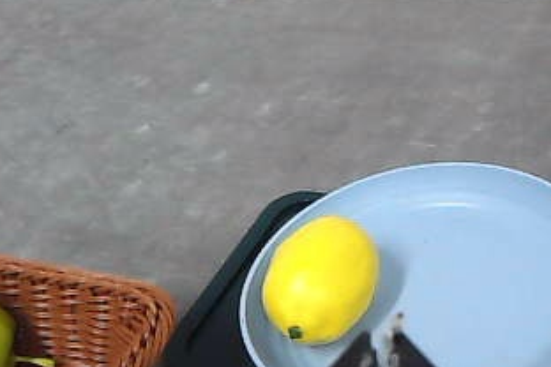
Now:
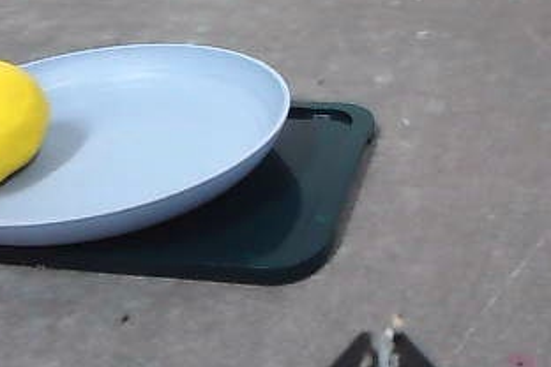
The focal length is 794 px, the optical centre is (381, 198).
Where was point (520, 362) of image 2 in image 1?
out of view
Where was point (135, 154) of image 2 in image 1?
[454, 299]
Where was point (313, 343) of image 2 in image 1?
out of view
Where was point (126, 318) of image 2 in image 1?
out of view
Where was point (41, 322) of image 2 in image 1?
out of view
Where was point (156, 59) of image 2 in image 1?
[460, 179]
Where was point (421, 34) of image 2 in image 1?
out of view
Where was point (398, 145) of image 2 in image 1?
out of view
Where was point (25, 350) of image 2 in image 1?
out of view
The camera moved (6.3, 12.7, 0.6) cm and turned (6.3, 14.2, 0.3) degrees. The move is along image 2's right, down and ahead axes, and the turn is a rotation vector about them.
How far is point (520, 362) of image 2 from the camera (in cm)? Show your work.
In image 1: out of view, so can't triangulate
Estimated depth ≈ 29.8 cm
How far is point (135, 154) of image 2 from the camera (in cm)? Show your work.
In image 1: (454, 299)
Lens distortion: small
Without the rotation = (454, 299) rotated by (-6.3, -14.2, -0.3) degrees = (256, 391)
Disparity in y = 391 - 154 = 237 px
Pixels from centre = 391 - 198 = 193 px
Depth = (focal length · move down - pixels from centre · move ahead) / disparity = (794 · 12.7 - 193 · 0.6) / 237 = (10083.8 - 115.8) / 237 = 9968 / 237 = 42.1 cm
